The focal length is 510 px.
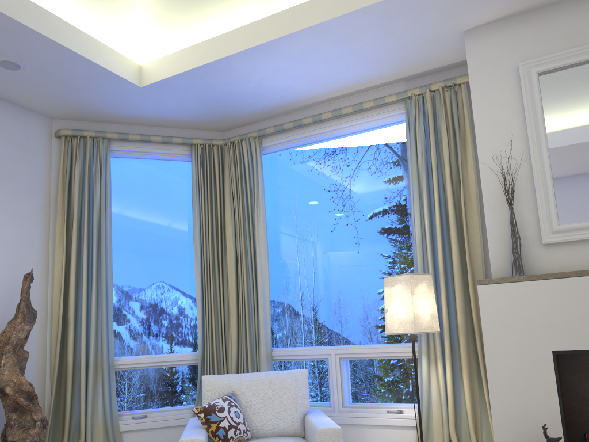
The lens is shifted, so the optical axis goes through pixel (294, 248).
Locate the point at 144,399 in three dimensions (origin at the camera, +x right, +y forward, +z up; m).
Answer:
(-1.03, 3.48, -1.03)

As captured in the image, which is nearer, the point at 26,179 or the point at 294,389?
the point at 294,389

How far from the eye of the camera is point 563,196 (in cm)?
245

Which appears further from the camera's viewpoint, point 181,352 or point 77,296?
point 181,352

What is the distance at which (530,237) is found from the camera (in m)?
2.51

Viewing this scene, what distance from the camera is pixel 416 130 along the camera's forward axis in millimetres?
3167

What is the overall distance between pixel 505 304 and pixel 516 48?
133 cm

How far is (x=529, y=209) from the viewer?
2523 millimetres

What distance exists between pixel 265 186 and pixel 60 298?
1620mm

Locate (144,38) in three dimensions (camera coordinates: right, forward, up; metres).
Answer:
(-0.95, 3.22, 1.32)

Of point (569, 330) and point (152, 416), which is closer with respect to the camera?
point (569, 330)

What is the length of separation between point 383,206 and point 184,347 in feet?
5.69

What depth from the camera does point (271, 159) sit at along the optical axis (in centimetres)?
384

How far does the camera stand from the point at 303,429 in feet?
9.56

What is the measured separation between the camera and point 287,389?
9.70 feet

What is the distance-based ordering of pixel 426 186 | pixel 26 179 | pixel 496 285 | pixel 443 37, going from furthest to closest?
pixel 26 179 → pixel 426 186 → pixel 443 37 → pixel 496 285

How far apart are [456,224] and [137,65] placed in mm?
2196

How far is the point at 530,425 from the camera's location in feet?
7.62

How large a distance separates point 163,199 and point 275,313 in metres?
1.20

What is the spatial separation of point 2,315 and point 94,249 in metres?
0.68

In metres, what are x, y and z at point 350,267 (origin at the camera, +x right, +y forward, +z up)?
(0.37, 3.43, -0.13)

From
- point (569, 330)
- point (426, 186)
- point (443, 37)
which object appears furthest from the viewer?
point (426, 186)

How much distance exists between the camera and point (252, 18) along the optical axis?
9.73 feet
